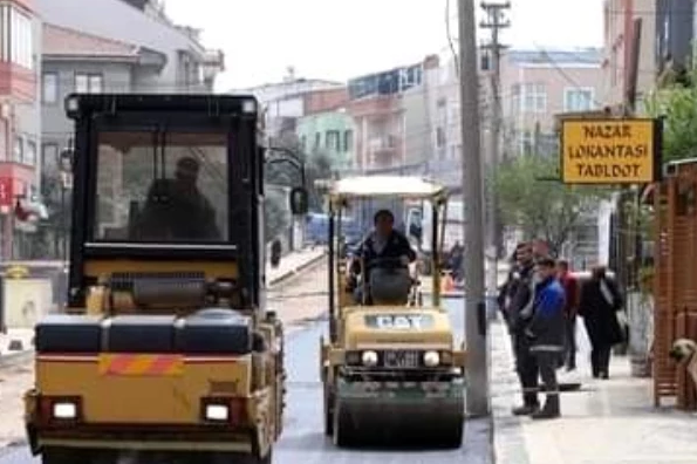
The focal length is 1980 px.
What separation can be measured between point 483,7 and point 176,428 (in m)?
55.0

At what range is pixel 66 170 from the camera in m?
16.1

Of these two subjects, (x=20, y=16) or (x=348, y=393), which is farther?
(x=20, y=16)

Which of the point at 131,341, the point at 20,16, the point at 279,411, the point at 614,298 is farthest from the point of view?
the point at 20,16

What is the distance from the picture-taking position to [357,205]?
2086 cm

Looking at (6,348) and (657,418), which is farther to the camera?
(6,348)

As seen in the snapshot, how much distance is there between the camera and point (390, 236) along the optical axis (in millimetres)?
19690

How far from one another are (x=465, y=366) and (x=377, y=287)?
1.48 metres

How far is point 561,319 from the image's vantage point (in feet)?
73.8

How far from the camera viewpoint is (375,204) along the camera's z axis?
20689 millimetres

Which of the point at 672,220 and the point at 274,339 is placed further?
the point at 672,220

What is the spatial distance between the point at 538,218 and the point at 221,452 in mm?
65735

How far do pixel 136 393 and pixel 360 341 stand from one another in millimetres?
5021

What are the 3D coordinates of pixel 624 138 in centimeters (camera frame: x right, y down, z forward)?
(362, -122, 2596)

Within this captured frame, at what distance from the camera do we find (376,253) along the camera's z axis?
777 inches

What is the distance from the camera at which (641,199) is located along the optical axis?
1218 inches

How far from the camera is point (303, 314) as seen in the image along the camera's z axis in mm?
52952

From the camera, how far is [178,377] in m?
13.8

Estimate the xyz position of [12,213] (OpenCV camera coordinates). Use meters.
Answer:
(-10.32, -0.56, 60.82)

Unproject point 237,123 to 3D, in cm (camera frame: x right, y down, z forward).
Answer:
(-86, -84, 1542)

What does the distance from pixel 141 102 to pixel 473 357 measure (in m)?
8.27

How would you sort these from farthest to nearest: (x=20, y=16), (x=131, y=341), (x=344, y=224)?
1. (x=20, y=16)
2. (x=344, y=224)
3. (x=131, y=341)

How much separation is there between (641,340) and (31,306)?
21.1 m
